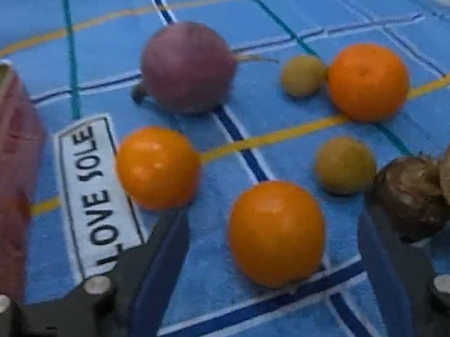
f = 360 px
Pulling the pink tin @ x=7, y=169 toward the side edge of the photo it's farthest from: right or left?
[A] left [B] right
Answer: [B]
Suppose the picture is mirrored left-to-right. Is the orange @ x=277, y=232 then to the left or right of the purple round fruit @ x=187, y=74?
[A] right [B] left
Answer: [B]
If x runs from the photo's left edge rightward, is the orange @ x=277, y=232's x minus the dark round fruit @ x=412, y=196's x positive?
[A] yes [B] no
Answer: [B]
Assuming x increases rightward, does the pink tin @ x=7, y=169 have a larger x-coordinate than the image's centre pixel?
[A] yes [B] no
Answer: [B]
